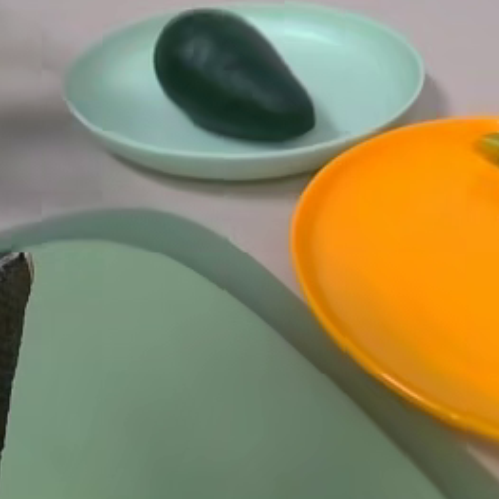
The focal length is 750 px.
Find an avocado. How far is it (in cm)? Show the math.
Position in the image: (221, 71)
Edge pixels: (194, 121), (270, 45)
Size in the image = √((270 - 194)² + (121 - 45)²) = 107 px
Physical size ≈ 5.4 cm
Distance from the camera = focal length × physical size / size in the image = 750 × 5.4 / 107 = 37.9 cm
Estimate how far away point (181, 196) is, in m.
0.343
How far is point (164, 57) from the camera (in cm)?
39.1
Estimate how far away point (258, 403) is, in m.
0.241
